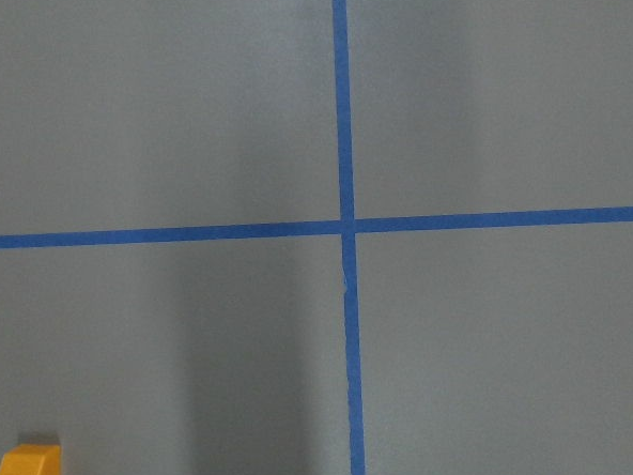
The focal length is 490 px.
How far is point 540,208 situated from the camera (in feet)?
1.12

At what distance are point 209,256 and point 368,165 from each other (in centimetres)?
13.2

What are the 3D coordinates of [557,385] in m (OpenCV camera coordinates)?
(0.164, 0.101, 0.338)

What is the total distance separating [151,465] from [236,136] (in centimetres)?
24.6

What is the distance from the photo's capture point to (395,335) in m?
0.35

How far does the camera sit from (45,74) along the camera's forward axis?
37.0 centimetres

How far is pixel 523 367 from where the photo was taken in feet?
1.12

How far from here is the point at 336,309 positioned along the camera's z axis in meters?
0.35

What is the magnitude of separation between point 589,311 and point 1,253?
0.43 m

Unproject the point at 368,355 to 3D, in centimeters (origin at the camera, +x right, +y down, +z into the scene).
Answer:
(3.6, 8.3, 34.8)

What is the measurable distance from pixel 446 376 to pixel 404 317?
0.05 meters

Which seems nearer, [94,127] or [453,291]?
[453,291]

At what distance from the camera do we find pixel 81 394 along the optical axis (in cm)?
36.4

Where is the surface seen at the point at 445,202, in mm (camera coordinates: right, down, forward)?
(90, -24, 345)

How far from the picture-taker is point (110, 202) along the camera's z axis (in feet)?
1.20

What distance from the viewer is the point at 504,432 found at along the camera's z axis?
0.34 m

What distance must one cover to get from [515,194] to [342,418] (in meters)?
0.20

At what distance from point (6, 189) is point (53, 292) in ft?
0.28

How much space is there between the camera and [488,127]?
1.129 feet
